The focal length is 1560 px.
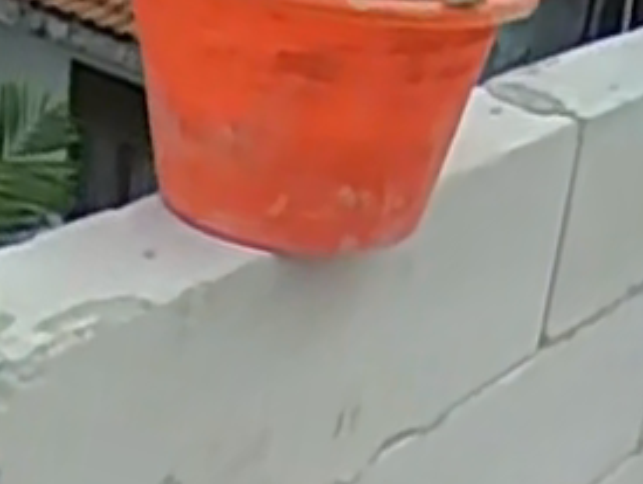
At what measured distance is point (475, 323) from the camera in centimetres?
111.0

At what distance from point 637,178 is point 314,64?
0.54m

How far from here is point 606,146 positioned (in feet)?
3.88

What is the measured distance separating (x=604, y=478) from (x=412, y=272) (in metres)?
0.51

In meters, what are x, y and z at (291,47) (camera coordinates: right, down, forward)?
(-0.015, -0.097, 0.785)

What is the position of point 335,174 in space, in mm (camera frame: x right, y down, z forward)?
(7, -36, 826)

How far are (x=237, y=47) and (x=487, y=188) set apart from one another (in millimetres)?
290

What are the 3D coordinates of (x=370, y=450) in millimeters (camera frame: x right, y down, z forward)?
(33, 139, 1036)

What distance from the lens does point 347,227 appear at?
2.820 feet

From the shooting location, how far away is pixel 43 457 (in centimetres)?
74.8

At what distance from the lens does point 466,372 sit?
112.4 centimetres

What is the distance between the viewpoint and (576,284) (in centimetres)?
123.7

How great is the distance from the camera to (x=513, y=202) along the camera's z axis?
108.6 cm

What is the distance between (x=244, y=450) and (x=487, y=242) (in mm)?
258

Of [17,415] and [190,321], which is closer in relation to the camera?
[17,415]

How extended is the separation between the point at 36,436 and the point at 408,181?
0.26 m

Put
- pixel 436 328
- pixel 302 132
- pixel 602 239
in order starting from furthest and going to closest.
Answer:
pixel 602 239 > pixel 436 328 > pixel 302 132

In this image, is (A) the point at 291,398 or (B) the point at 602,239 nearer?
(A) the point at 291,398

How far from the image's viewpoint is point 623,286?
131.6 centimetres

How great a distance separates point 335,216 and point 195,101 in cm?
9.8

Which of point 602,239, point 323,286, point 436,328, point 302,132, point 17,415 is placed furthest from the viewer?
point 602,239

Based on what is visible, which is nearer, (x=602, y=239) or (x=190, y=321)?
(x=190, y=321)

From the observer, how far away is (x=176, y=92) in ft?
2.77
